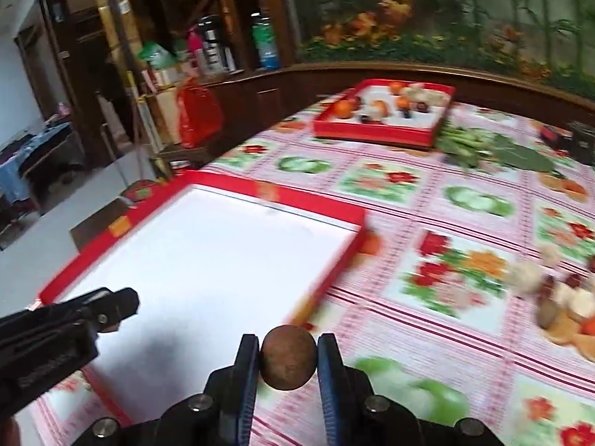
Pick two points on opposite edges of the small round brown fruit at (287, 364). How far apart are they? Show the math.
Real span ≈ 2.4 cm
Edges: (286, 391), (289, 324)
Span in pixels = √((289 - 286)² + (391 - 324)²) = 67 px
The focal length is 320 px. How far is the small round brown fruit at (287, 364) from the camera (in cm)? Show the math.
Depth = focal length · real span / span in pixels = 320 · 2.4 / 67 = 11.5 cm
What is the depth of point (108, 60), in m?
2.462
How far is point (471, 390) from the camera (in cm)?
14.6
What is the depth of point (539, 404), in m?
0.125
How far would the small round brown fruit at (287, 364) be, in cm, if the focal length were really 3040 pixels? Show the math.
Depth = focal length · real span / span in pixels = 3040 · 2.4 / 67 = 108.9 cm
